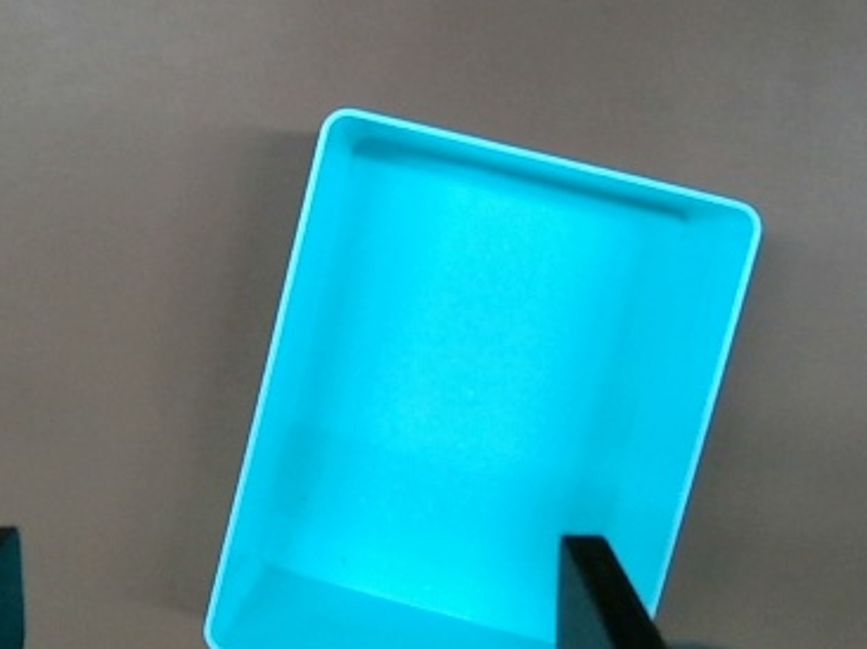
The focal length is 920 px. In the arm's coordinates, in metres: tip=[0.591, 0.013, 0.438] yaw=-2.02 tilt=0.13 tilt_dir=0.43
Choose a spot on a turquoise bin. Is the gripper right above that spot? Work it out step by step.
Turquoise bin: at (503, 332)
Spot straight below the gripper: (403, 285)
Offset right in the image ≈ 0.065 m
Offset up in the image ≈ -0.031 m
Image right, in the arm's axes = (cos(yaw), sin(yaw)) = (cos(-2.02), sin(-2.02)) = (-0.434, -0.901)
Image up, in the arm's axes = (-sin(yaw), cos(yaw)) = (0.901, -0.434)
Move = offset right × image right + offset up × image up = 0.065 × (-0.434, -0.901) + (-0.031) × (0.901, -0.434) = (-0.056, -0.045) m
Target = tip + move = (0.591, 0.013) + (-0.056, -0.045) = (0.535, -0.032) m
Length of the move = √((-0.056)² + (-0.045)²) = 0.072 m
Lined up (within 0.02 m)? 0.072 ≥ 0.02, so no
